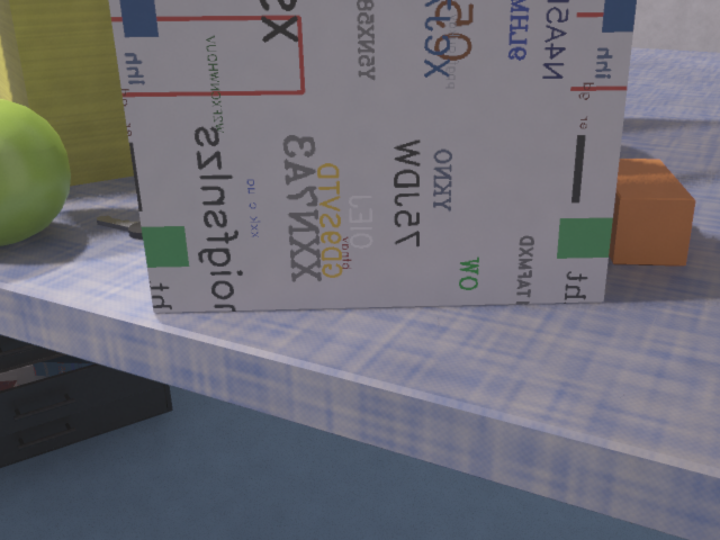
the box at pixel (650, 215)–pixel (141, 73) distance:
23.4 cm
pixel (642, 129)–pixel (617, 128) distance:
34.6 cm
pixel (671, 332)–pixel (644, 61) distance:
71.8 cm
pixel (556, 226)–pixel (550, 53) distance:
7.1 cm
